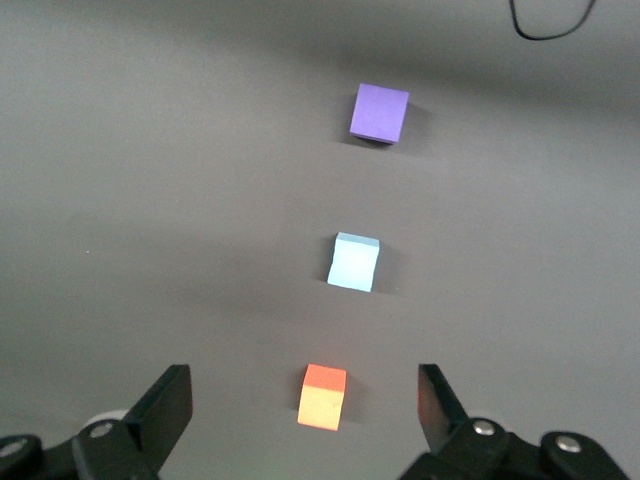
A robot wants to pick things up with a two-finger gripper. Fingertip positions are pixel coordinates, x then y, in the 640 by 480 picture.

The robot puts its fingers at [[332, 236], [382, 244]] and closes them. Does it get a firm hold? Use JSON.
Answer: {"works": true}

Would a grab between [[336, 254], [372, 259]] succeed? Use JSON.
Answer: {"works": false, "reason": "too_narrow"}

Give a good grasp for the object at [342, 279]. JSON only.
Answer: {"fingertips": [[327, 254], [380, 265]]}

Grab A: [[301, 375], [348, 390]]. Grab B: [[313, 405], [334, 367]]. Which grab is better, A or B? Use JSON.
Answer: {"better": "A", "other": "finger_hits_object"}

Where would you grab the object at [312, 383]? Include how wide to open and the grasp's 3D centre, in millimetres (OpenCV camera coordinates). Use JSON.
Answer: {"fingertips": [[296, 390], [348, 401]], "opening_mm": 80, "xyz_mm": [0, 234, 584]}

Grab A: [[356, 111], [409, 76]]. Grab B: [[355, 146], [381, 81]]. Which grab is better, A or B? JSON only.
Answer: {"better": "B", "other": "finger_hits_object"}

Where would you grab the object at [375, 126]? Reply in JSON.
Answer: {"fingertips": [[347, 109], [409, 122]]}

